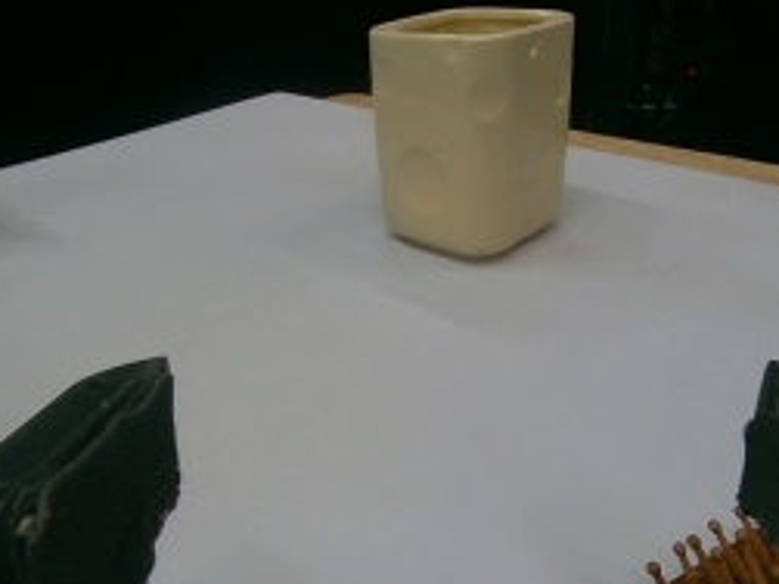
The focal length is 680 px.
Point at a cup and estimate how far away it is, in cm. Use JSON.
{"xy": [470, 66], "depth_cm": 29.5}
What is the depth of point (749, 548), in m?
0.158
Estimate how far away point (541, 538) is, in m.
0.200
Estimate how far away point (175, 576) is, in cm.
19.9
